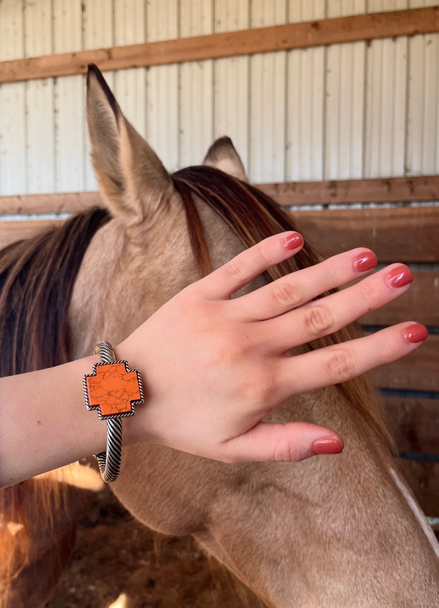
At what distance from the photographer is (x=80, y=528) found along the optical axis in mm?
2180

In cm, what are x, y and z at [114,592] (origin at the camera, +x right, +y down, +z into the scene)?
(-44, 121, 172)

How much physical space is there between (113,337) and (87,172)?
2.77m

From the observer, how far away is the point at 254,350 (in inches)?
16.9

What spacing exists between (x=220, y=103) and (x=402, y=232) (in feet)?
4.86

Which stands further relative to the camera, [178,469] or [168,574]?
[168,574]

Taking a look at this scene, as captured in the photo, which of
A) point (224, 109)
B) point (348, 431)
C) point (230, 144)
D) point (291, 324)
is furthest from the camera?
point (224, 109)

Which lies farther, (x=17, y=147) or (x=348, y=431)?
(x=17, y=147)

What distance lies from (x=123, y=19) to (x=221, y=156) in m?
2.49

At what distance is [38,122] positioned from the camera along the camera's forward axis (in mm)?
3277

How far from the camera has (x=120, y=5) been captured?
2.93 metres

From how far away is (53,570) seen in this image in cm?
128

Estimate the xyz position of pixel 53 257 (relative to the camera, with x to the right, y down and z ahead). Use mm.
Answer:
(-361, -101, 893)

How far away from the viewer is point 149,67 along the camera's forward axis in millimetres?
2920

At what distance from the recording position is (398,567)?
58 centimetres

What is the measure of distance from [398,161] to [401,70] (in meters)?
0.53

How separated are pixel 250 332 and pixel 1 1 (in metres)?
4.09

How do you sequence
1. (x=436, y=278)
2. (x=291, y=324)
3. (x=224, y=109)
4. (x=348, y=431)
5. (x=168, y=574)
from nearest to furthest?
1. (x=291, y=324)
2. (x=348, y=431)
3. (x=168, y=574)
4. (x=436, y=278)
5. (x=224, y=109)

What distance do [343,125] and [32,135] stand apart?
2419 millimetres

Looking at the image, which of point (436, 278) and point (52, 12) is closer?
point (436, 278)

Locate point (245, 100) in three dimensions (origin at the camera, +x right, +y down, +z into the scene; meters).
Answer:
(0.17, -1.36, 2.75)

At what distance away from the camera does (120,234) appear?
80 cm

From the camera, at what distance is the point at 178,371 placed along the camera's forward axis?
18.0 inches
